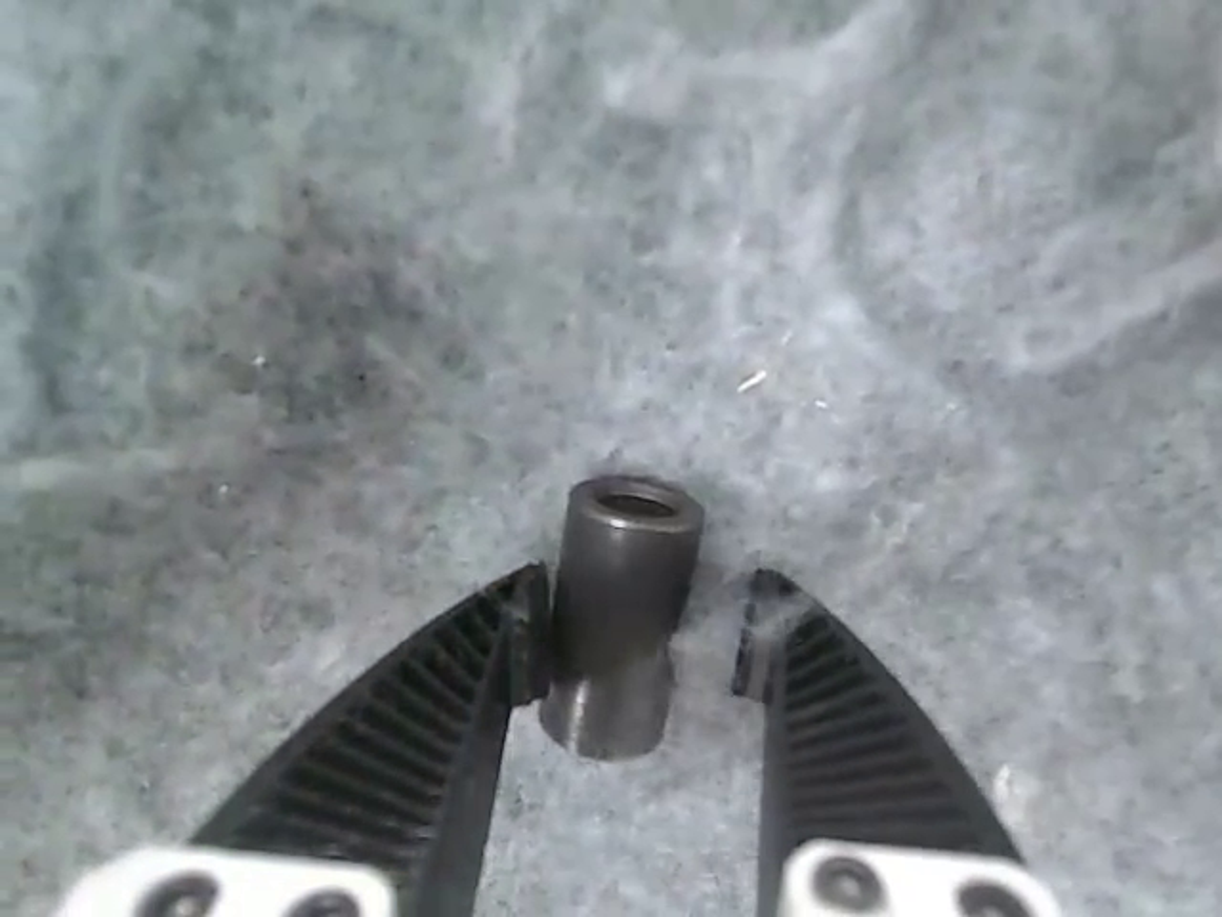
the dark sleeve at (x=621, y=562) width, estimated: 1.7cm
longest extent of the dark sleeve at (x=621, y=562): 4.0cm
